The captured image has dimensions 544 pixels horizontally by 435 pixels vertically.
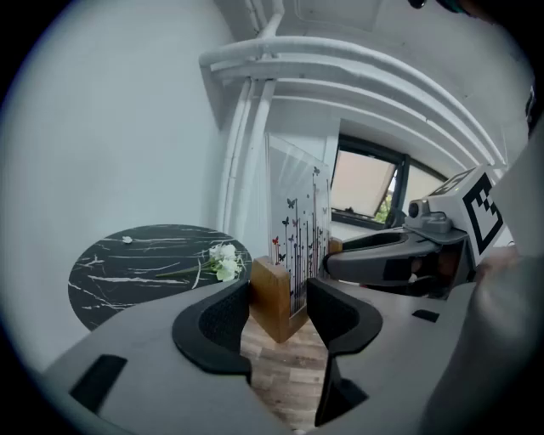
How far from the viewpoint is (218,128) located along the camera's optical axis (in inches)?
40.11

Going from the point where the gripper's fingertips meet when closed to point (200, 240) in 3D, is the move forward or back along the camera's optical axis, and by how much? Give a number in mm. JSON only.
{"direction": "forward", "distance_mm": 508}

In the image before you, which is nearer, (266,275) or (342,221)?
(266,275)

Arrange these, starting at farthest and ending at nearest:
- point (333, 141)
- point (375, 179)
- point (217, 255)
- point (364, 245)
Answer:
1. point (375, 179)
2. point (333, 141)
3. point (217, 255)
4. point (364, 245)

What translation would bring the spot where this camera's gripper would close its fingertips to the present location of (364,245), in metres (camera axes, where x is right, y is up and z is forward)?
(0.102, 0.019, 0.025)

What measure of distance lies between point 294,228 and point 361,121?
125.2 centimetres

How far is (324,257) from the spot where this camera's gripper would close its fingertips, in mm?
46

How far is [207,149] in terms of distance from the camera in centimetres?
98.5

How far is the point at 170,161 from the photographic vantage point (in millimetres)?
688

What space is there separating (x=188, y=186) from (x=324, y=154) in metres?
1.115

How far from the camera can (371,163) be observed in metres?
1.141

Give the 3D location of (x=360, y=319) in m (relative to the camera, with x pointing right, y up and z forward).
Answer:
(0.040, -0.047, 0.043)

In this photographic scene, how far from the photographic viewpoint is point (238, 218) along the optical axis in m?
0.946

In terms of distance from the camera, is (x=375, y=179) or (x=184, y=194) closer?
(x=184, y=194)

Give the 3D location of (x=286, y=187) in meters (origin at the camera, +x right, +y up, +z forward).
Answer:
(0.010, 0.023, 0.097)

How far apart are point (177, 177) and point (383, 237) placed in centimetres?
109.9

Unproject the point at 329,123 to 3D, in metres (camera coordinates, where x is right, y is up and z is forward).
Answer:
(0.454, 0.767, 0.858)

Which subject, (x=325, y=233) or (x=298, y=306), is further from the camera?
(x=325, y=233)

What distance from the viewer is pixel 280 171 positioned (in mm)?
94

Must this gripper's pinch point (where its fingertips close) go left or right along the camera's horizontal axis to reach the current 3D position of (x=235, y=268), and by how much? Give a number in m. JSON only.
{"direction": "left", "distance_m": 0.140}

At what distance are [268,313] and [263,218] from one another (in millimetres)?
1046

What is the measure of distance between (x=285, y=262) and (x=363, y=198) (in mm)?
1635

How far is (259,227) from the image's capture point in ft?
3.742

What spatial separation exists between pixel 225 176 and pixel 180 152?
38.0 cm

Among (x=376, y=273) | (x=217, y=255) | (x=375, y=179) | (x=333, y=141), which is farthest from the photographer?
(x=375, y=179)

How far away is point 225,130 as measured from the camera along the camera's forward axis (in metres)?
1.034

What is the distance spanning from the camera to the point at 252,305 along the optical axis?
10.2cm
